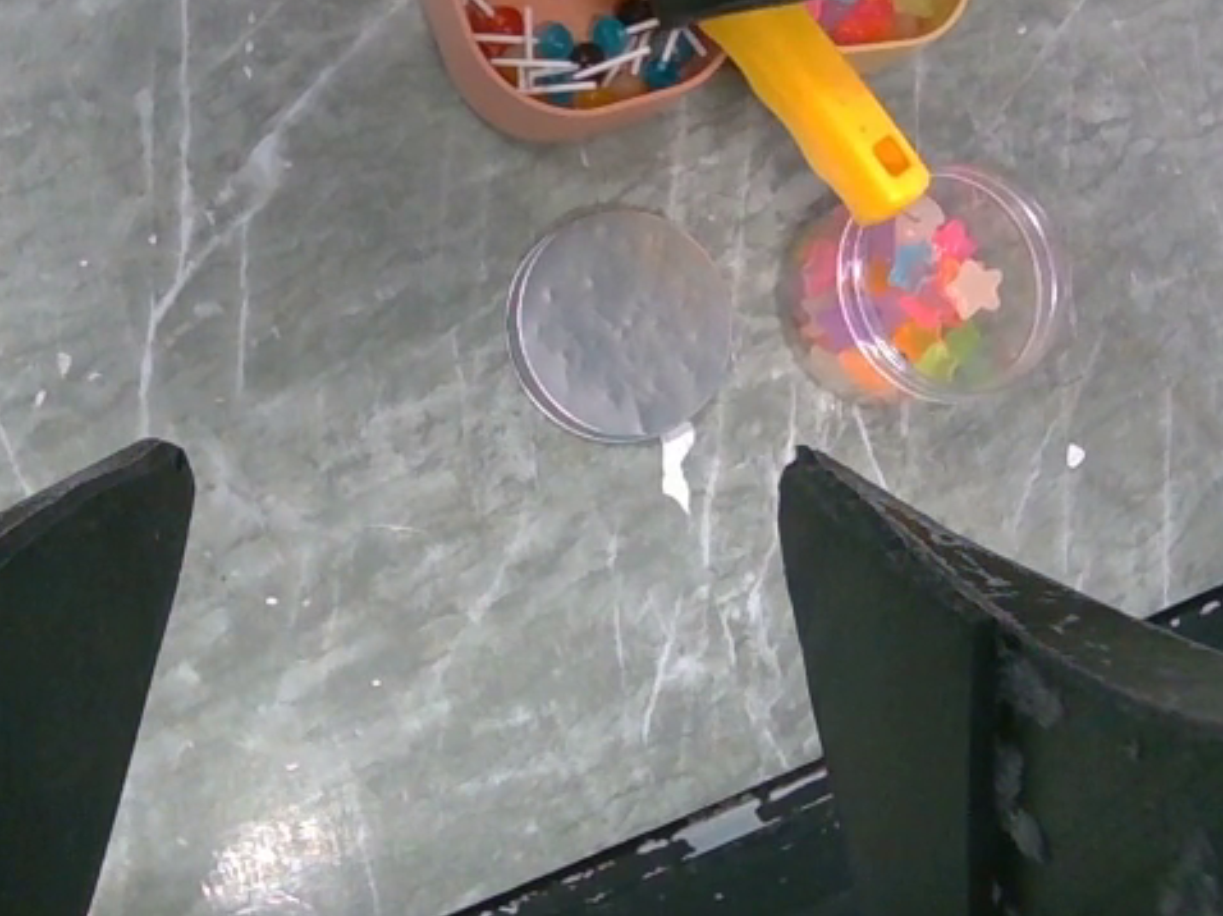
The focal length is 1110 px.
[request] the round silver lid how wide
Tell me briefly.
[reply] 85 mm, roughly.
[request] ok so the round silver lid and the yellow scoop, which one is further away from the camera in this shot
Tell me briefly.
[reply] Farther: the round silver lid
